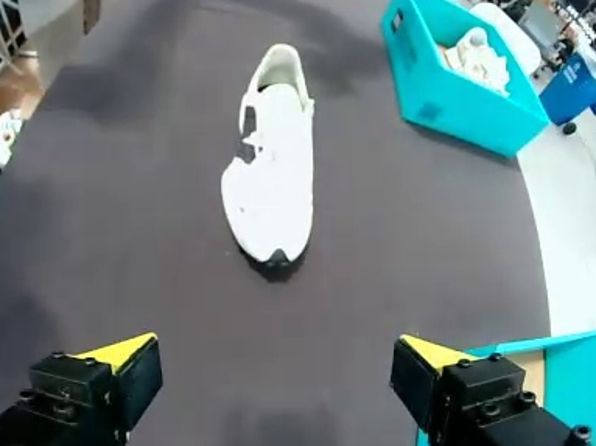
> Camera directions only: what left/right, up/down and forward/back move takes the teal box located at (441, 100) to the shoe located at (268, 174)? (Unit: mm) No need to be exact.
left: 293 / down: 159 / back: 130
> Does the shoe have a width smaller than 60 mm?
no
